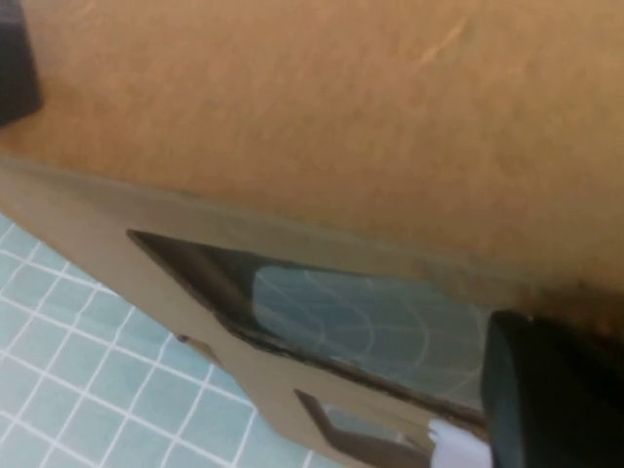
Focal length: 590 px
Between the spot at (535, 407) and the spot at (166, 370), the one that lies farther from the camera is the spot at (166, 370).
The spot at (19, 322) sits 52.6 cm from the camera.
Between the spot at (621, 342) and the spot at (159, 423), the nearer to the camera turns out to be the spot at (621, 342).
The distance from the camera to the spot at (563, 442) is 6.2 cm.
The spot at (115, 390) is at a depth of 44.9 cm.
